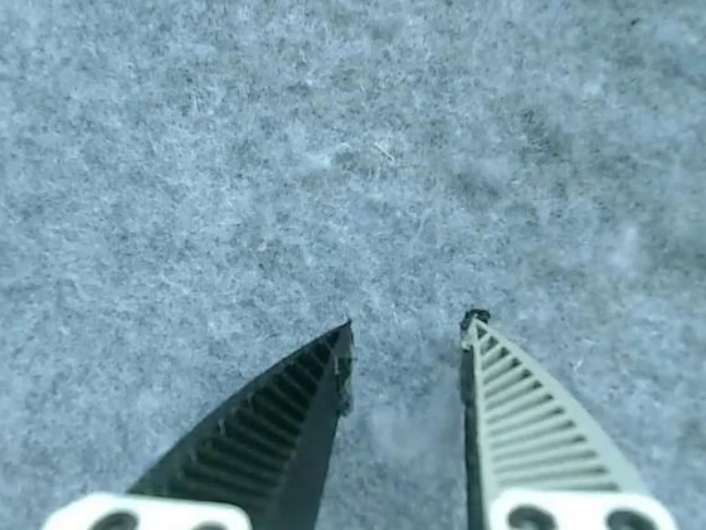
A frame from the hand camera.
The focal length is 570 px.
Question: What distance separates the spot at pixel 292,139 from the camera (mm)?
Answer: 139

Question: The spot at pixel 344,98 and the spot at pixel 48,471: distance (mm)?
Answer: 117

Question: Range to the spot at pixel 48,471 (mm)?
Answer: 143

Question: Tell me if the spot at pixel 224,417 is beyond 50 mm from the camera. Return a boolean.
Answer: true

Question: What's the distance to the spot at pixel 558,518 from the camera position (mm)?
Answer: 69

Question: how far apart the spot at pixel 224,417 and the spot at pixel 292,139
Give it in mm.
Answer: 71

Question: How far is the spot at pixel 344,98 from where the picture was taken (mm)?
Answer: 138

